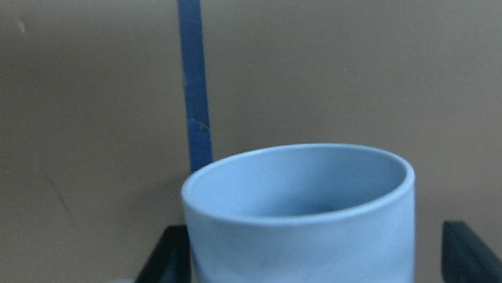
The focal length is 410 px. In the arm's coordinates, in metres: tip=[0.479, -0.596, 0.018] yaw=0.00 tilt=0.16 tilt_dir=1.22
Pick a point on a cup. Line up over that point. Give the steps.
Cup: at (295, 220)
Spot straight below the gripper: (313, 232)
Gap right in the picture ≈ -0.010 m
Gap up in the picture ≈ 0.021 m
Picture right, in the arm's axes = (cos(yaw), sin(yaw)) = (cos(0.00), sin(0.00)) = (1.000, 0.000)
Picture up, in the arm's axes = (-sin(yaw), cos(yaw)) = (0.000, 1.000)
Move = gap right × picture right + gap up × picture up = -0.010 × (1.000, 0.000) + 0.021 × (0.000, 1.000) = (-0.010, 0.021) m
New position = tip + move = (0.479, -0.596) + (-0.010, 0.021) = (0.469, -0.575) m
Distance to move = √((-0.010)² + 0.021²) = 0.023 m
Lined up before moving (within 0.02 m)? 0.023 ≥ 0.02, so no
